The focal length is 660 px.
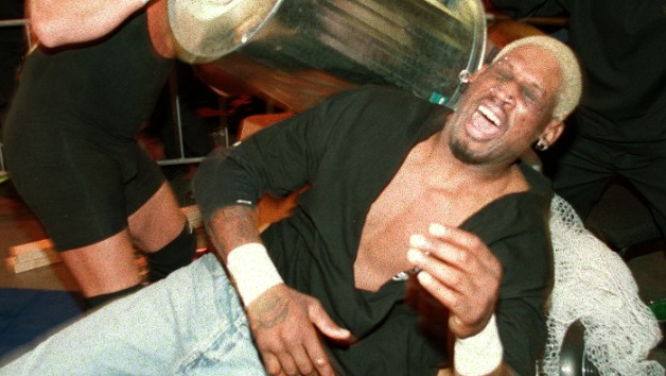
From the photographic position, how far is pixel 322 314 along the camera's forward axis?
165 cm

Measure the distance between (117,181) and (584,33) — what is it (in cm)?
194

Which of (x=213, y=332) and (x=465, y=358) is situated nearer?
(x=465, y=358)

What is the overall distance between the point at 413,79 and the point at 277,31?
21.4 inches

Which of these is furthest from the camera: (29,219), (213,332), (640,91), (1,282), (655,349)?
(29,219)

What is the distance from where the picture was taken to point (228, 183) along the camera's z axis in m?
1.98

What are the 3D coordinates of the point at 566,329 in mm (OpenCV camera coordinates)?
(731, 443, 2014)

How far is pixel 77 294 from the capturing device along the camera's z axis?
373cm

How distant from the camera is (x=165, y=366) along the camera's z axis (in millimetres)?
1899

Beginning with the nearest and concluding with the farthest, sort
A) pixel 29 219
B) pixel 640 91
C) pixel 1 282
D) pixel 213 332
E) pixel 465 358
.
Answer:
pixel 465 358 → pixel 213 332 → pixel 640 91 → pixel 1 282 → pixel 29 219

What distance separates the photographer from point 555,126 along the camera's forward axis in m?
2.03

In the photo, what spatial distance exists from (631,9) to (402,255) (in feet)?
4.91

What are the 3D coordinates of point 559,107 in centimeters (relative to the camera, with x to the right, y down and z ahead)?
(71, -25, 200)

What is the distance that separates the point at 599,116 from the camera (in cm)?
271

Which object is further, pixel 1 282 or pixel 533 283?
pixel 1 282

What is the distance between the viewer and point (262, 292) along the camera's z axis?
1.72m

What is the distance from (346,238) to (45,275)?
2.70 m

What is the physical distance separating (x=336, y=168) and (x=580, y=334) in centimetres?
90

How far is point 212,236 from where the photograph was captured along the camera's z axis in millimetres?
1913

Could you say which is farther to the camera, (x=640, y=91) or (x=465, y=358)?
(x=640, y=91)

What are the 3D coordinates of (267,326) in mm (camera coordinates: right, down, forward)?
(-158, 341, 1659)

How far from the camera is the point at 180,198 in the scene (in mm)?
5214

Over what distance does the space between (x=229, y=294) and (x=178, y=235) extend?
76 cm
